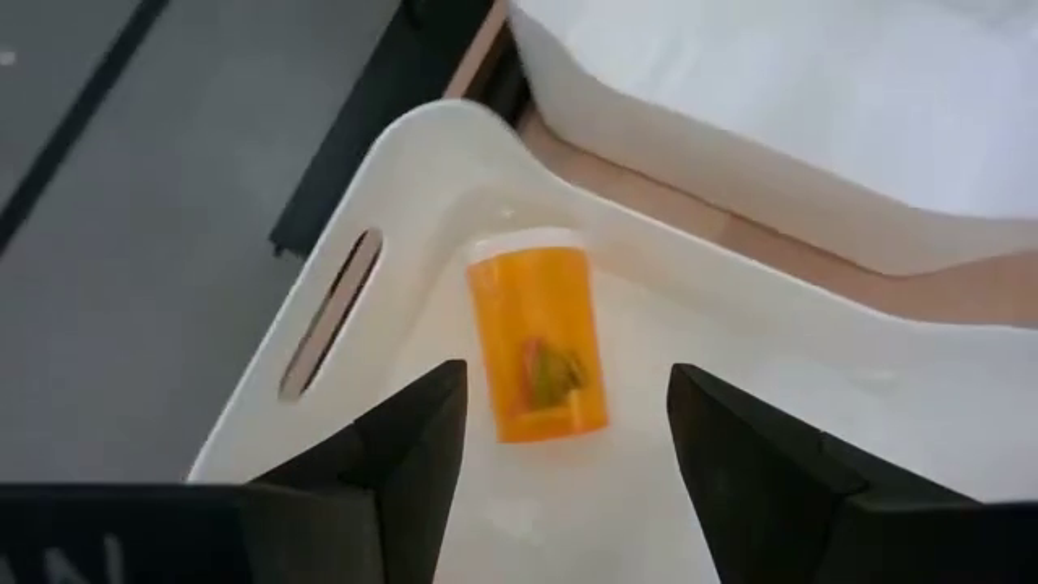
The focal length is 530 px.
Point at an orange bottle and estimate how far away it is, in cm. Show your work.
Location: (527, 265)
Endpoints: (521, 230), (555, 437)
Size in pixels = √((555 − 521)² + (437 − 230)²) = 210 px
Physical size ≈ 6.5 cm
Depth = focal length × physical size / size in pixels = 530 × 6.5 / 210 = 16.4 cm
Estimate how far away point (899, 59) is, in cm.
21.7
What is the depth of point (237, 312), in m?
1.115
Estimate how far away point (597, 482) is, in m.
0.190
